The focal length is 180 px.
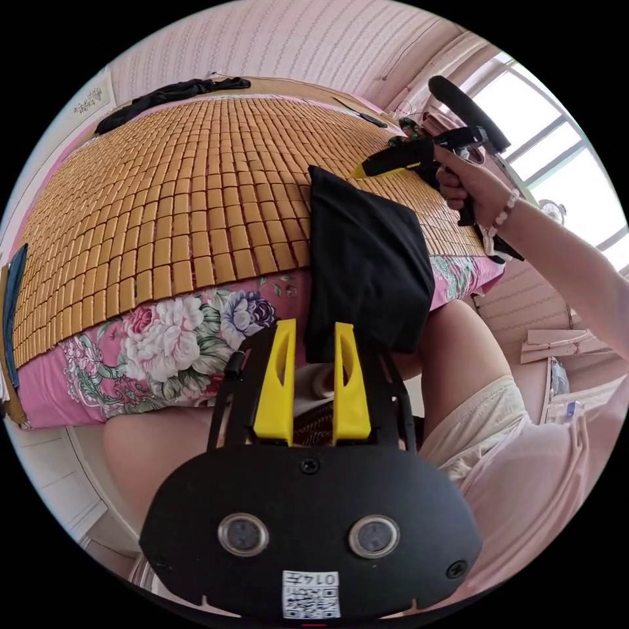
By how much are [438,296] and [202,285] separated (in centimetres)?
59.7

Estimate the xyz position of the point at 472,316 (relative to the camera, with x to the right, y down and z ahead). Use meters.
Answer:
(0.493, -0.013, 0.459)

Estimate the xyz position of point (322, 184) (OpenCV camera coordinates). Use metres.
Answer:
(0.014, -0.323, 0.367)

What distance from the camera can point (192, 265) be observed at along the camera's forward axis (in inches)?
9.93

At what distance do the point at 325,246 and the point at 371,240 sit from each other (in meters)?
0.119

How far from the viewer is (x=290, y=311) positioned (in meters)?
0.301

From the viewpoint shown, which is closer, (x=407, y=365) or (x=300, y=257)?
(x=300, y=257)

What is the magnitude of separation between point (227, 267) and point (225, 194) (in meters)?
0.183

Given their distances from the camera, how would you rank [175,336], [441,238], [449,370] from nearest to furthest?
[175,336], [449,370], [441,238]

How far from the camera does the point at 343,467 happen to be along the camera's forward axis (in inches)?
1.80

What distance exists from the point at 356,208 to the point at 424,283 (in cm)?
25.0

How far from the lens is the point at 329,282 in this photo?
1.042ft

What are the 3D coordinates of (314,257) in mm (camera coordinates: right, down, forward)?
(-5, -114, 318)

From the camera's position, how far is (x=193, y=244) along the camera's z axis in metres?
0.260

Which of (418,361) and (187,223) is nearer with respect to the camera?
(187,223)

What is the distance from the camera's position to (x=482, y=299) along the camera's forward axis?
193.2 cm

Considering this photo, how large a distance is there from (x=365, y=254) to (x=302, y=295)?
0.533 ft

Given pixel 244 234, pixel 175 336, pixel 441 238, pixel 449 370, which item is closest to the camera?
pixel 175 336

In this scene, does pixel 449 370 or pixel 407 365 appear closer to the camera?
pixel 449 370

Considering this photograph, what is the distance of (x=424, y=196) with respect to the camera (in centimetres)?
61.5

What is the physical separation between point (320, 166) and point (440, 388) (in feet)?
2.291

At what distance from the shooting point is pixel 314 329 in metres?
0.300

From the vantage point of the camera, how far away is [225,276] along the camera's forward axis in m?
0.269
